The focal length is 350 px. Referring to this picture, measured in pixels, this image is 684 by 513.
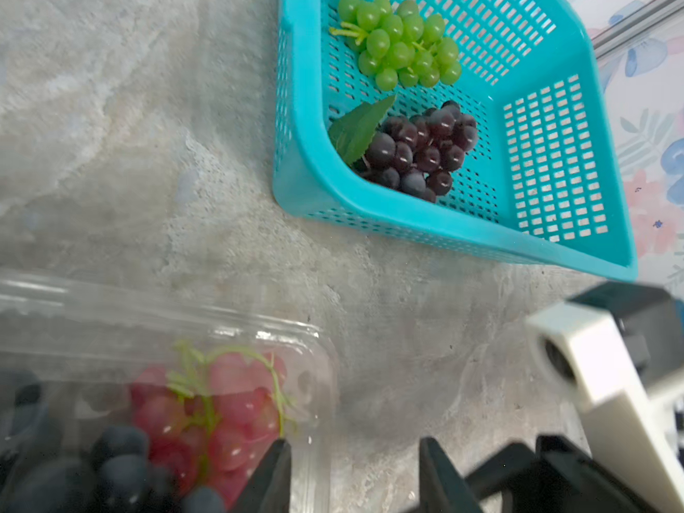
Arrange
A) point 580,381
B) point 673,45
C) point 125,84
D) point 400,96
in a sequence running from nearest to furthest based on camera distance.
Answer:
point 580,381 → point 125,84 → point 400,96 → point 673,45

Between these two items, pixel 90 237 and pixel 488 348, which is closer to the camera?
pixel 90 237

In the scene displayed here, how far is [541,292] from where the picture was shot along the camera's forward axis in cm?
40.6

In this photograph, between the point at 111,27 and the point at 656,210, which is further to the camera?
the point at 656,210

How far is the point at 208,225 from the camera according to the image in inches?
7.92

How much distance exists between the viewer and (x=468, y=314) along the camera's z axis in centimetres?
31.9

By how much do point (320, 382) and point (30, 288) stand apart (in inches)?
5.93

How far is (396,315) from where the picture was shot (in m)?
0.27

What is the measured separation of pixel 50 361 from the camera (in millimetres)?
154

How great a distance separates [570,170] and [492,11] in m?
0.17

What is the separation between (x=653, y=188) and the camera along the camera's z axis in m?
0.58

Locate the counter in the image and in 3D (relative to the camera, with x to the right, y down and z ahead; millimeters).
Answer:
(28,98), at (-144, -68, 167)

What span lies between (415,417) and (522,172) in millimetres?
277

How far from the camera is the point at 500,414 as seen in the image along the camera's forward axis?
1.044 ft

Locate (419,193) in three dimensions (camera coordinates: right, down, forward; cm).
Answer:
(5.0, -3.7, 21.9)

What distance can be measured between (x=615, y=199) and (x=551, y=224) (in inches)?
2.25

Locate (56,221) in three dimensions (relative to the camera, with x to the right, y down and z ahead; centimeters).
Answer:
(-12.9, -1.5, 16.4)

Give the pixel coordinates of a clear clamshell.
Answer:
(242, 321)

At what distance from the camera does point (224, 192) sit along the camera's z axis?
0.21 meters

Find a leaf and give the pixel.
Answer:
[360,127]
